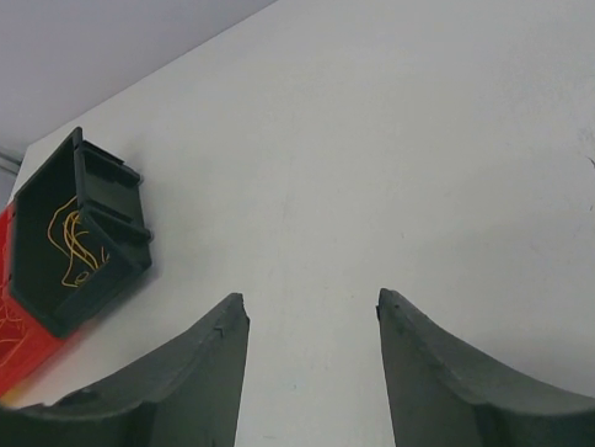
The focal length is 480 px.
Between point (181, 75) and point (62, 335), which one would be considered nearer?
point (62, 335)

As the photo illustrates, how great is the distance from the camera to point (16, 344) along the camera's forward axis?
1.657 ft

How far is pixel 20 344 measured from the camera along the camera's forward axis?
0.470 metres

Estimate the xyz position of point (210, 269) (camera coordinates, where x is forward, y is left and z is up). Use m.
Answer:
(0.417, 0.075, -0.040)

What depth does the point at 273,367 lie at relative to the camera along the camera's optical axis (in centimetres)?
33.3

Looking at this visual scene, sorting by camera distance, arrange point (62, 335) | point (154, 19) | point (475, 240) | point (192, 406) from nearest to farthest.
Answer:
point (192, 406)
point (475, 240)
point (62, 335)
point (154, 19)

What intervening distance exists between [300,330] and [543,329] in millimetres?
157

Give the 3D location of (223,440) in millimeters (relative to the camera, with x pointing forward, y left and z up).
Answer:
(108, 17, -50)

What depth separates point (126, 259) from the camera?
43.4 centimetres

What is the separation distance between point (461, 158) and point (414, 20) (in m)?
0.145

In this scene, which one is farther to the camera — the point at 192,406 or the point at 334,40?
the point at 334,40

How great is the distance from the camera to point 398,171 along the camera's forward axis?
336 millimetres

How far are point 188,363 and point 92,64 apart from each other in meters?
0.658

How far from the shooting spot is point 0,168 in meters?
0.860

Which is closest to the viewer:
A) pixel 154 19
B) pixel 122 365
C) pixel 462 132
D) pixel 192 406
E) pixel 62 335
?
pixel 192 406

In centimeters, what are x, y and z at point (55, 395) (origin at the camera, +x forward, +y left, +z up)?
(48.5, 24.5, -17.5)

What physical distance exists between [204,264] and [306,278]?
11.8 cm

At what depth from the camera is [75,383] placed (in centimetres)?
47.3

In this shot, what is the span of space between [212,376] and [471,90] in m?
0.293

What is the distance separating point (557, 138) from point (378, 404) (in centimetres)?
18.8

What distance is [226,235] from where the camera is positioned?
0.422m

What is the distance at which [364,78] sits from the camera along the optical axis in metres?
0.396

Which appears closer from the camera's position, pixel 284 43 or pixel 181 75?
pixel 284 43
